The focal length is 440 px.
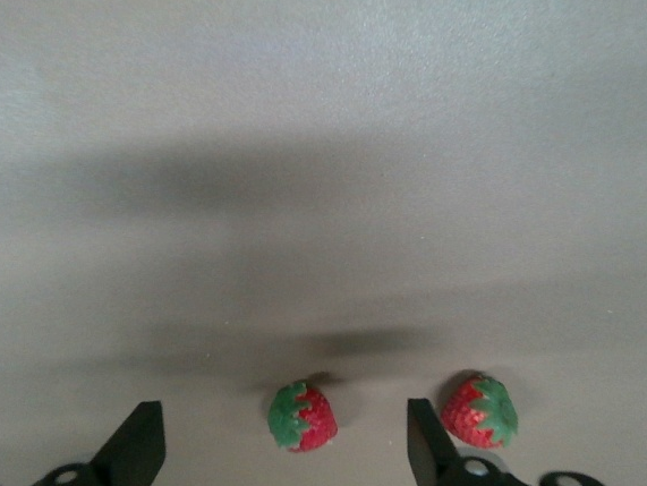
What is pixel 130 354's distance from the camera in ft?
0.686

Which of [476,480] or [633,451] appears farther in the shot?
[633,451]

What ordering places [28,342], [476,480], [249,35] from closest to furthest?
[476,480] < [249,35] < [28,342]

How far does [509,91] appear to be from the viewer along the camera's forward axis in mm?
170

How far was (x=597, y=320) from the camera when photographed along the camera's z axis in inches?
7.84

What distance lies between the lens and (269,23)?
0.164 metres

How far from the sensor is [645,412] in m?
0.214

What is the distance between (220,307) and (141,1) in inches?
4.99

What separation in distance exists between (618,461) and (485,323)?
11.1 centimetres

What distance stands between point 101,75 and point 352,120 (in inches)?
3.93

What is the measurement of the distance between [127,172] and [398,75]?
116mm

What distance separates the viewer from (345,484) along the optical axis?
23.2 cm

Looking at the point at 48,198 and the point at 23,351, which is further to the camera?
the point at 23,351

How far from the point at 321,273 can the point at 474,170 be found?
0.077 meters

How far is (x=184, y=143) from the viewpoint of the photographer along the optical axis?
178 millimetres

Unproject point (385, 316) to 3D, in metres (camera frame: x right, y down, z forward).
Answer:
(0.028, 0.034, 0.201)

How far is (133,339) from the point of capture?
0.206 meters

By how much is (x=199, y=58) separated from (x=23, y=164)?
8.9 cm

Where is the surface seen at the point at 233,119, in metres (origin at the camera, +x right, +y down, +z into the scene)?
(-0.036, -0.049, 0.175)

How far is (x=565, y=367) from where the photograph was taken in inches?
8.16

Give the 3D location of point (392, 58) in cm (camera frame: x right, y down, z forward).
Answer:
(2.6, -7.0, 16.7)

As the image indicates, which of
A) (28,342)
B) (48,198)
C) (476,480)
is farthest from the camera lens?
(28,342)

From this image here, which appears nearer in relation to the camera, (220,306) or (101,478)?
(101,478)
